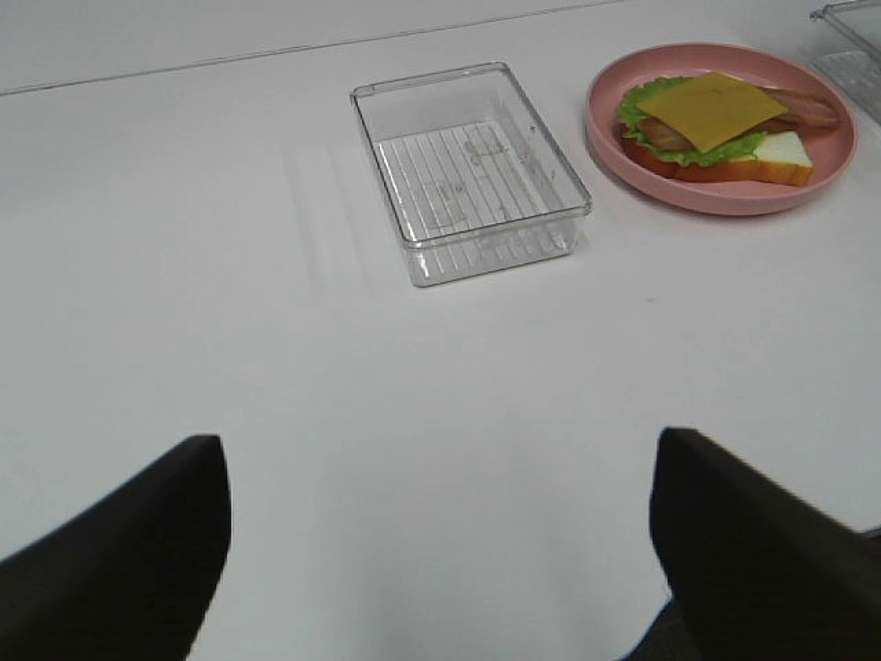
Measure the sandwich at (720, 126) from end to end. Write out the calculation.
Physical size ≈ 15.0 cm
Edge pixels: (618, 123), (809, 130)
Apparent size = √((809 − 618)² + (130 − 123)²) = 191 px
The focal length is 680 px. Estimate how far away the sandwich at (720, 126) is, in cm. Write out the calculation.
Depth = focal length × physical size ÷ apparent size = 680 × 15.0 ÷ 191 = 53.4 cm
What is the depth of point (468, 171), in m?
0.555
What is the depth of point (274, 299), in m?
0.469
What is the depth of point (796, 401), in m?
0.410
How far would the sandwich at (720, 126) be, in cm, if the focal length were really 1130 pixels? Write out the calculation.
Depth = focal length × physical size ÷ apparent size = 1130 × 15.0 ÷ 191 = 88.7 cm
